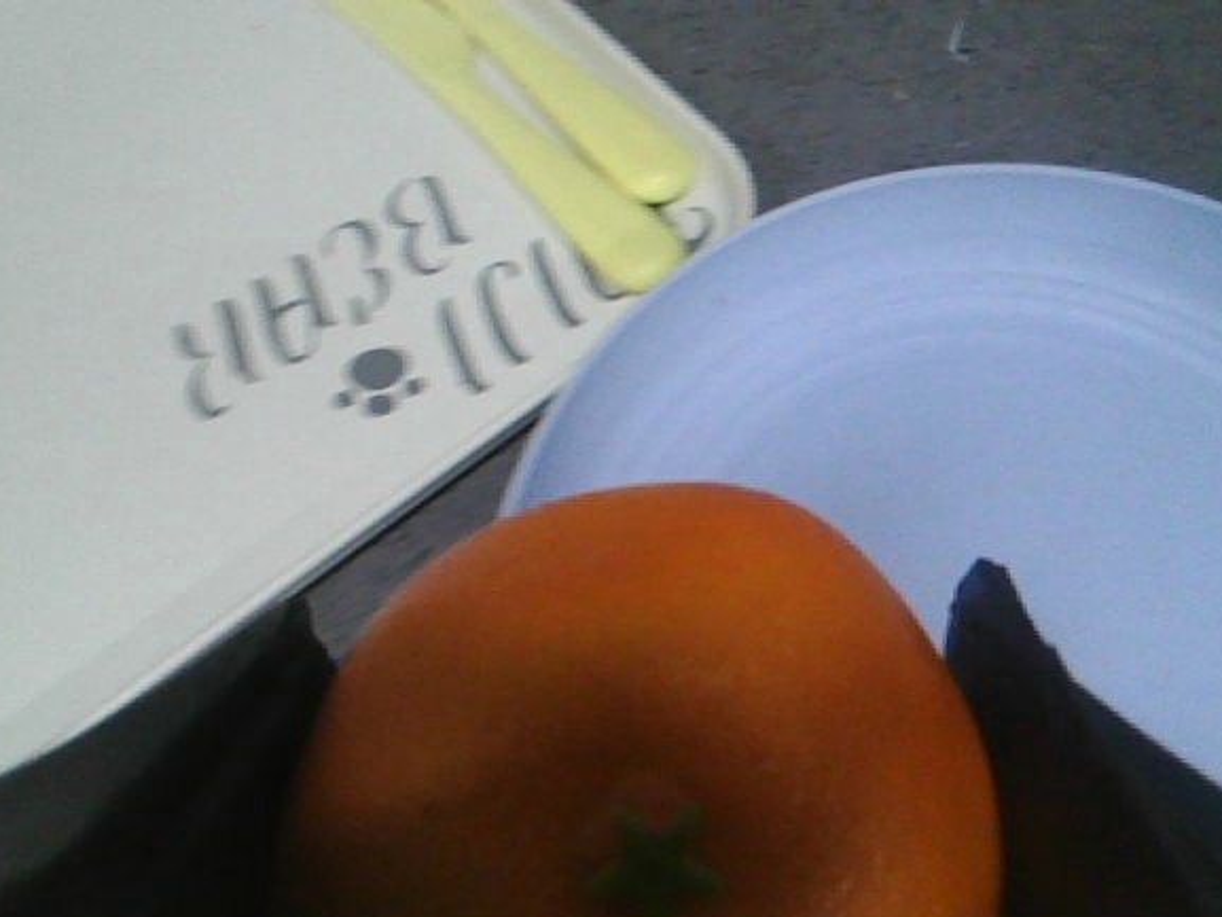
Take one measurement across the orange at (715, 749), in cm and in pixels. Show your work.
True size ≈ 6.2 cm
Opposite edges: (308, 749), (981, 749)
Apparent size = 981 - 308 = 673 px
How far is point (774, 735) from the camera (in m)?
0.085
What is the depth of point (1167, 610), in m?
0.222
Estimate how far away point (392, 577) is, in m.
0.238
